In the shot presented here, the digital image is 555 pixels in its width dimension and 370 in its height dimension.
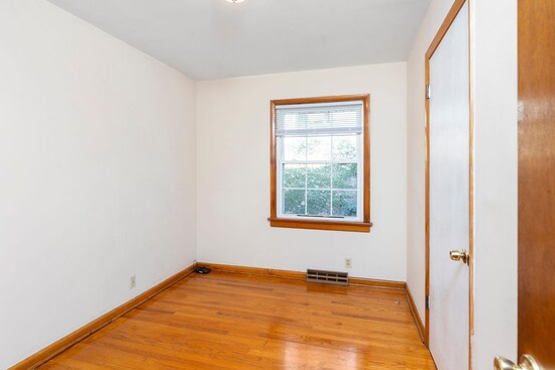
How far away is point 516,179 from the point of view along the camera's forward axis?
3.00ft

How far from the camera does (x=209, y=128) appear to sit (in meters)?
3.73

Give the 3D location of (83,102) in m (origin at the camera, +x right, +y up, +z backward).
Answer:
(-1.53, 0.65, -2.22)

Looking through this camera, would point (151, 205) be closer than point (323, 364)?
No

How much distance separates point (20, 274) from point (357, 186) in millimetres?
3043

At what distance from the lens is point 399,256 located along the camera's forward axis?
10.5 feet

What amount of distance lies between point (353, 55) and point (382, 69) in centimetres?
45

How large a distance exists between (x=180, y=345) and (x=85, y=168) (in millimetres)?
1553

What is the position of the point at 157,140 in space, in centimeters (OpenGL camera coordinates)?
(-129, 48, -306)

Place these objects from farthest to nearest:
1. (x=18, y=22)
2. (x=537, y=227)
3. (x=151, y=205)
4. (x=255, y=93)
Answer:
(x=255, y=93) → (x=151, y=205) → (x=18, y=22) → (x=537, y=227)

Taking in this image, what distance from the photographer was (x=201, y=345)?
7.14ft

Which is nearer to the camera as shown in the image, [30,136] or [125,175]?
[30,136]

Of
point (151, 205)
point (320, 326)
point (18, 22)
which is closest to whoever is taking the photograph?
point (18, 22)

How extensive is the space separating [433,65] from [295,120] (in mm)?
1796

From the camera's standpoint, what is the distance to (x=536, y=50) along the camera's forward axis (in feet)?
1.93

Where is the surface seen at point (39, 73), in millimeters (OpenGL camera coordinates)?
(-1616, 762, -1902)

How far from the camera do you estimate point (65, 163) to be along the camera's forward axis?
6.88 ft

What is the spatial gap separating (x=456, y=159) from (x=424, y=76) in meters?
1.00

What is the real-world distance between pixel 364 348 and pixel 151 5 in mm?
2922

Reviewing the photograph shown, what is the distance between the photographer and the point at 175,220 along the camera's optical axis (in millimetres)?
3384

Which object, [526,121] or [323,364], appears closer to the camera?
[526,121]

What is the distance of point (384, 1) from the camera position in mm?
1984

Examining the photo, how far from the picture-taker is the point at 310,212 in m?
3.53
